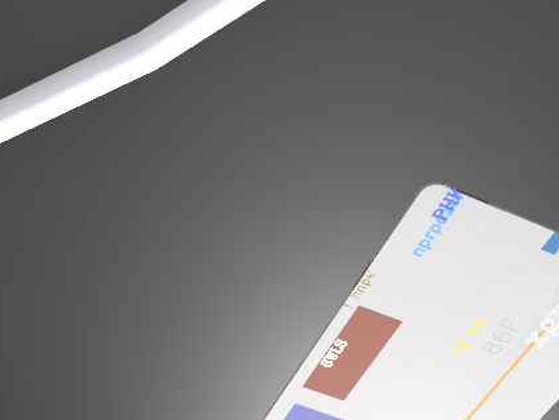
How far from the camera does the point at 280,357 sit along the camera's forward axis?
0.198m

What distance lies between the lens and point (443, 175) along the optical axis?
17.2 cm

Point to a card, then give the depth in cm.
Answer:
[445, 356], 19.7 cm

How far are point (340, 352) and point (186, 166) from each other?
2.11 inches

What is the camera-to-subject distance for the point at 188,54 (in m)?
0.158

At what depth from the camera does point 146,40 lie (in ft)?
0.492

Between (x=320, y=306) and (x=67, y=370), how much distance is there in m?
0.055

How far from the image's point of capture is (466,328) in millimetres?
192

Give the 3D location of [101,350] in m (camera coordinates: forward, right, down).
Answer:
(0.197, -0.037, 0.029)

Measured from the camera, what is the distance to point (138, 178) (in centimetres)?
17.2

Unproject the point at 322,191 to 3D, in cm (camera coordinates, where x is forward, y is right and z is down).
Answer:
(17.4, 0.8, -0.3)

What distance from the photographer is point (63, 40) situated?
0.512 feet

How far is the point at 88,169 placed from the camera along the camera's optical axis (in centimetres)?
17.1
